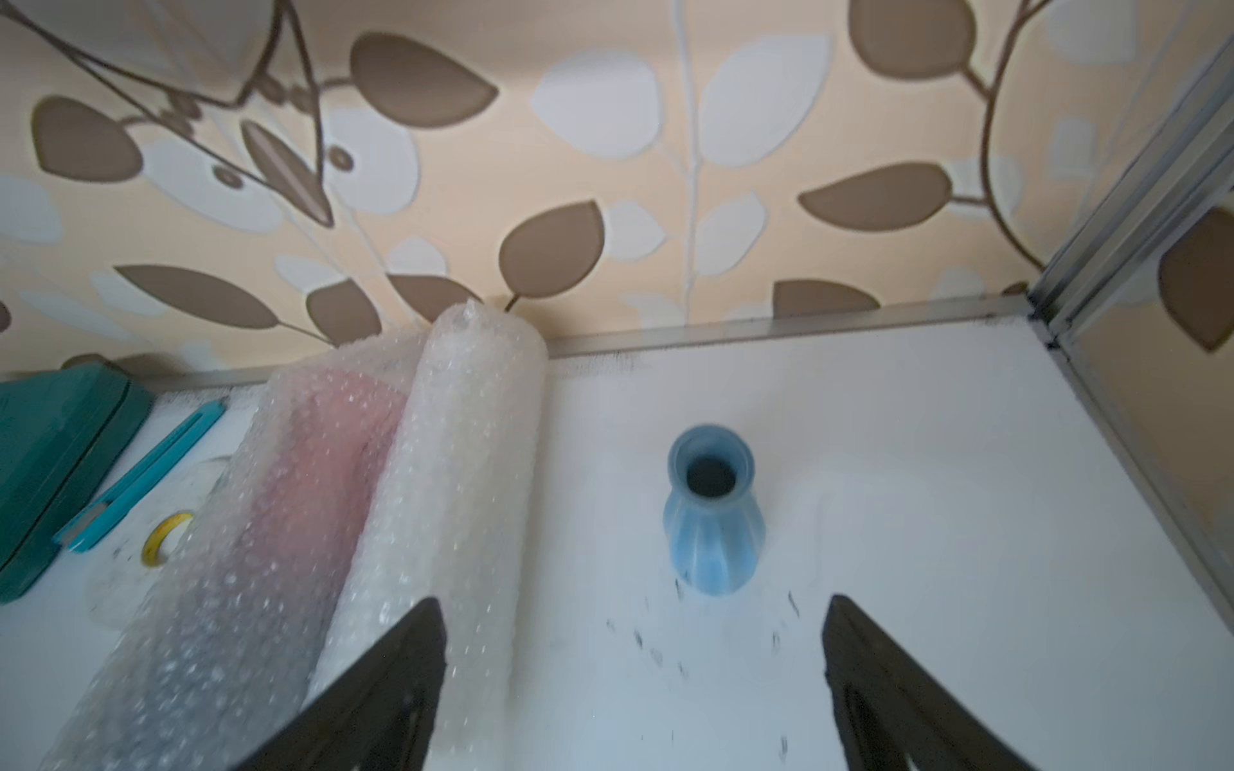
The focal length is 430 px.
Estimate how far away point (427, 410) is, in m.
0.280
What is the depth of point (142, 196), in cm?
32.3
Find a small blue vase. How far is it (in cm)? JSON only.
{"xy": [713, 518], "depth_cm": 20.2}
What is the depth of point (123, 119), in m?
0.282
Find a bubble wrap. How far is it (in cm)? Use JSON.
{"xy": [447, 518], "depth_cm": 24.4}
